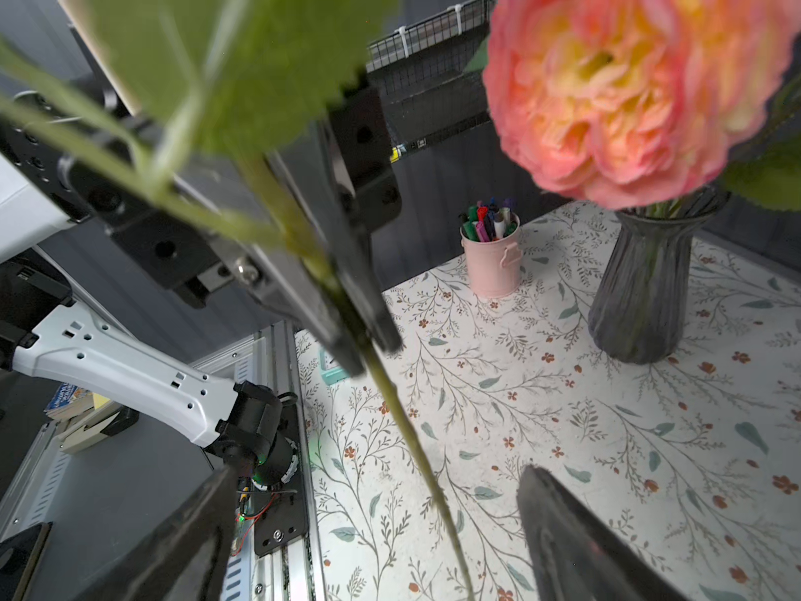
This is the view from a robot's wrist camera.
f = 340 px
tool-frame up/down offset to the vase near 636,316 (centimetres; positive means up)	-11
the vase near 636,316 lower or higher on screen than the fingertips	higher
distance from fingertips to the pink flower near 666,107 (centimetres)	11
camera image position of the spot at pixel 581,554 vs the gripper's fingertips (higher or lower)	lower
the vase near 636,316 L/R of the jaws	right
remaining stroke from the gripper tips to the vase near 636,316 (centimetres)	29
